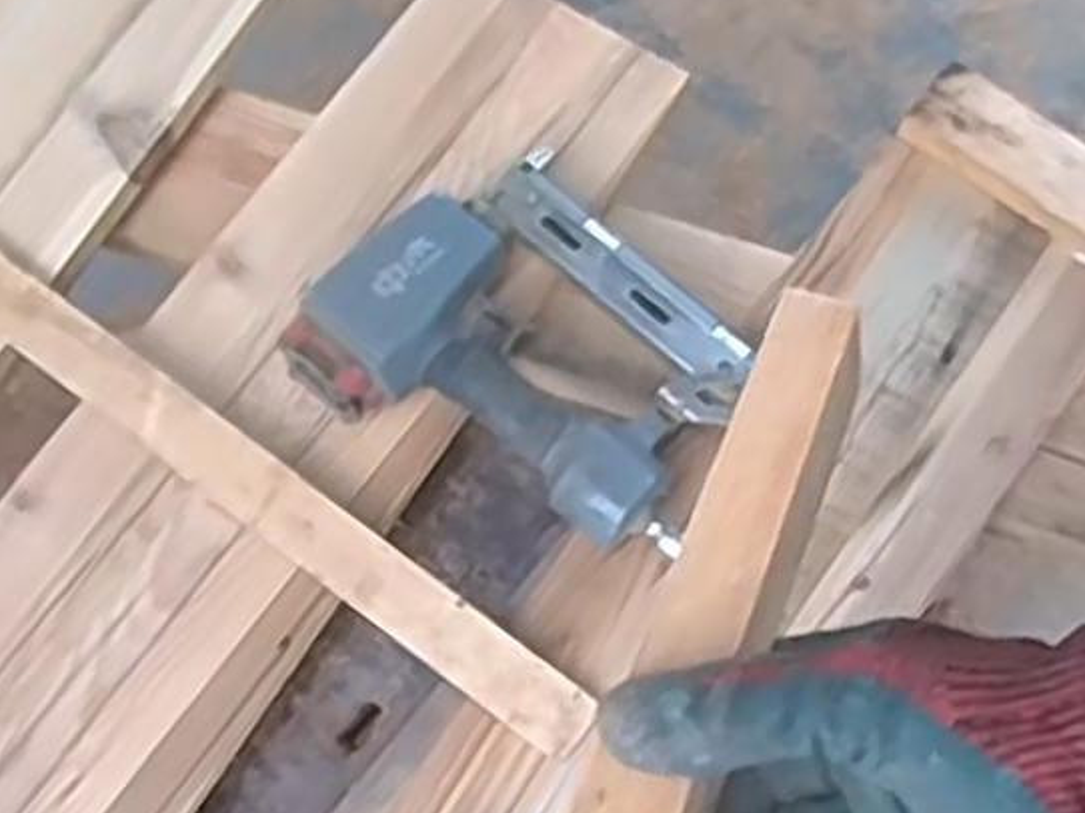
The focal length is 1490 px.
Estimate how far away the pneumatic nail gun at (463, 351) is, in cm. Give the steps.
Endpoints: (360, 240), (724, 427)
True size ≈ 26.0 cm
Apparent size = √((724 - 360)² + (427 - 240)²) = 409 px
Distance from the camera = focal length · true size / apparent size = 1490 · 26.0 / 409 = 94.7 cm
